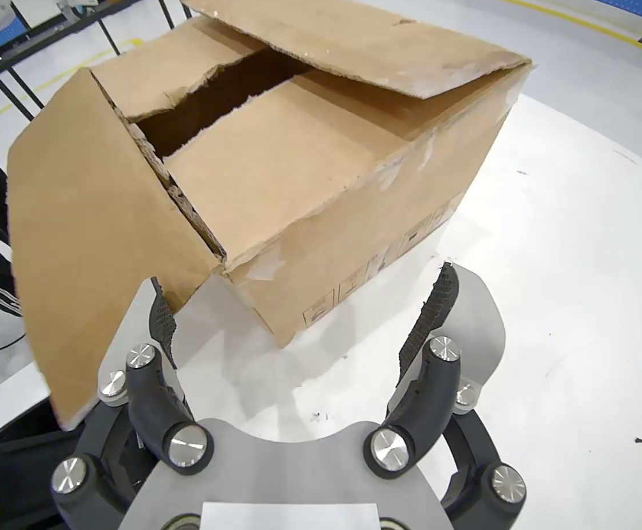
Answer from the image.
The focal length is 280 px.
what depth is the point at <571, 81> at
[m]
1.410 m
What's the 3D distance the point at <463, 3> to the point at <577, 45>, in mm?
924 mm
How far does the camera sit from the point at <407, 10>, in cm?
202.2 cm
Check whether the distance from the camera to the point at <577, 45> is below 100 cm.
no
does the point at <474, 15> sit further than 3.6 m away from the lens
no
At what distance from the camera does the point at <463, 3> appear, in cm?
198.7 cm
